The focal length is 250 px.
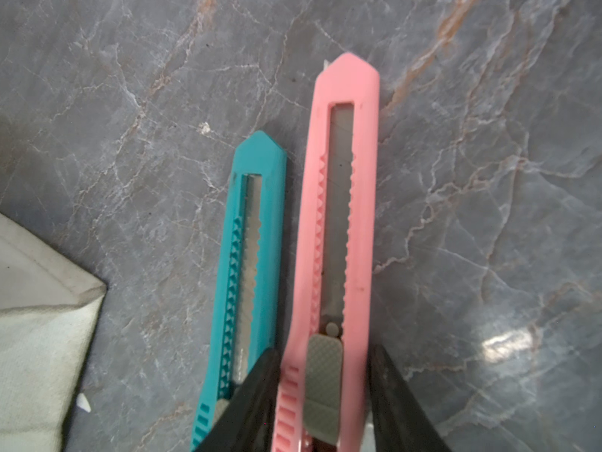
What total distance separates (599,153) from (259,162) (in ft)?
0.37

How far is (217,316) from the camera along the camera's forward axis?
4.17 inches

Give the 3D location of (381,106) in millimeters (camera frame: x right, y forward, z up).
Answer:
(31, 95, 43)

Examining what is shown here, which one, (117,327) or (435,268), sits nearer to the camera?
(435,268)

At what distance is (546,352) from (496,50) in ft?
0.31

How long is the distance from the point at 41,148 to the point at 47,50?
57 millimetres

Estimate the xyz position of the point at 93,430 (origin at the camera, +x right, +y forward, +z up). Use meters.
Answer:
(-0.118, 0.157, -0.108)

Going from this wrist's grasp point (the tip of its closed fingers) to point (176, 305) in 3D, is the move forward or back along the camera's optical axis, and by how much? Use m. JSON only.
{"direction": "forward", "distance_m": 0.037}

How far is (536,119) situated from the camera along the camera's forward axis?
3.02 inches

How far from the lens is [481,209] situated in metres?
0.08

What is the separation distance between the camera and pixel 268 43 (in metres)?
0.11

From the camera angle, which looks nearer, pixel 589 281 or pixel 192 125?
pixel 589 281

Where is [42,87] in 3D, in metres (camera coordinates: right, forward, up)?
(-0.163, 0.171, 0.082)

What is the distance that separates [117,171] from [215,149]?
6.5cm

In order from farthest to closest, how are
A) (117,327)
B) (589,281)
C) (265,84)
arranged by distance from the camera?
(117,327) > (265,84) > (589,281)

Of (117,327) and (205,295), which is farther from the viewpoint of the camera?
(117,327)

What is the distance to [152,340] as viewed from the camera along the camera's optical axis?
139mm

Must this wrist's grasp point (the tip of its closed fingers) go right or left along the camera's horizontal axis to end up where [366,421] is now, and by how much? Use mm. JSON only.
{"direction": "right", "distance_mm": 18}

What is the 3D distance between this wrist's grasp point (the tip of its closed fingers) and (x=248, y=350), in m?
0.03

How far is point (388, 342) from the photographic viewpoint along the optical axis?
9.5 cm

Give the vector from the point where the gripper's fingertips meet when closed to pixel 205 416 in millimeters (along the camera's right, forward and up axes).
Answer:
(-45, 8, -21)

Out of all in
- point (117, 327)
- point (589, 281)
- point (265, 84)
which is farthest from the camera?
point (117, 327)

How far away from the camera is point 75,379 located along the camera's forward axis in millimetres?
152

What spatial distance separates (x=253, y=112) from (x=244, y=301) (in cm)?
7.7

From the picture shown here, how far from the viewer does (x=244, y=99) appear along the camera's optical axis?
4.61 inches

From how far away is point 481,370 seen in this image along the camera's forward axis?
0.274ft

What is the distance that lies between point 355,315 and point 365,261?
1.7 centimetres
